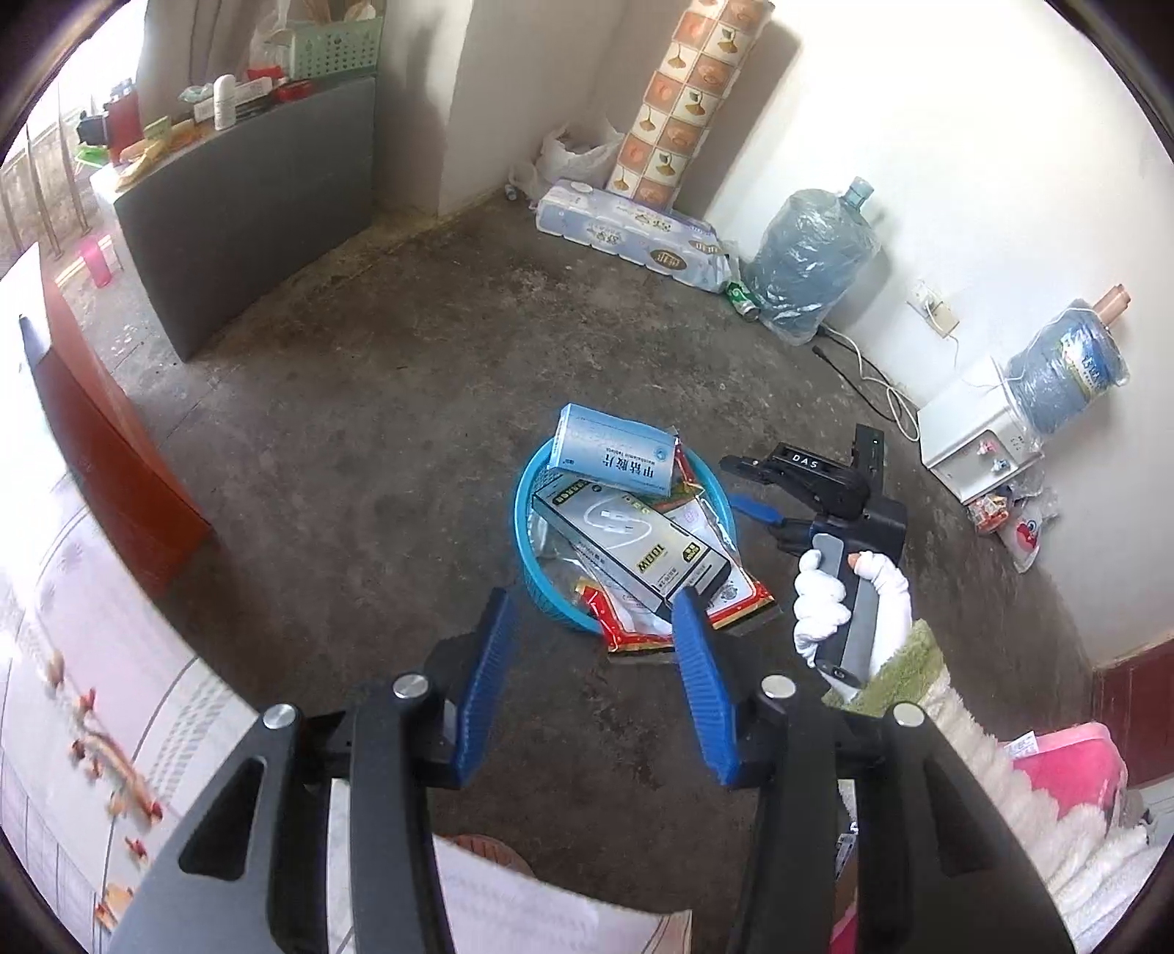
Suppose a drawer is sized exactly for the toilet-paper pack. Could the light-blue medicine box at (613, 453) go in it?
yes
If someone wrote a minus sign in front of their answer for the length of the light-blue medicine box at (613, 453) minus the length of the toilet-paper pack, did they err?
no
